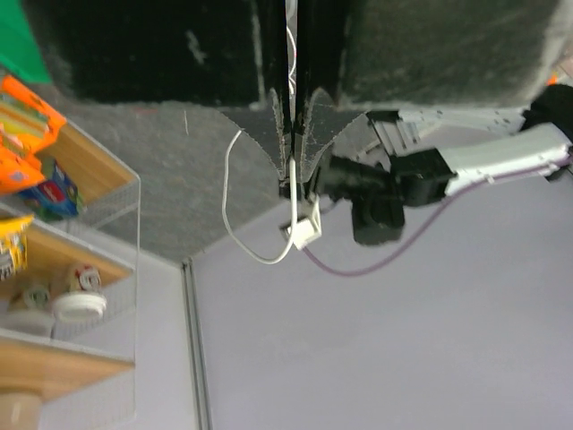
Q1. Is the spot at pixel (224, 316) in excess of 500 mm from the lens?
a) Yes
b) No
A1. a)

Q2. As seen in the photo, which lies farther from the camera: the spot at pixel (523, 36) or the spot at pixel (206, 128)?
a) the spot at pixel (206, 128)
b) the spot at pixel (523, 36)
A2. a)

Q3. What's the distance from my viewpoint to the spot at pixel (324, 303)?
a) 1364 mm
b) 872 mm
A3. b)

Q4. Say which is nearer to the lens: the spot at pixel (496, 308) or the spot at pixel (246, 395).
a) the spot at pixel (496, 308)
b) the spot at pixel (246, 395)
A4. a)

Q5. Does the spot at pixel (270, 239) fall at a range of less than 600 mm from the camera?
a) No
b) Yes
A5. a)

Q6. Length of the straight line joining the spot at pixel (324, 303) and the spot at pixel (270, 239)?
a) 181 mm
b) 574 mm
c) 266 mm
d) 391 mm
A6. c)

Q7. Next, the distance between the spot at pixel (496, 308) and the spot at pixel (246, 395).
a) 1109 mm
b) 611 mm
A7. b)

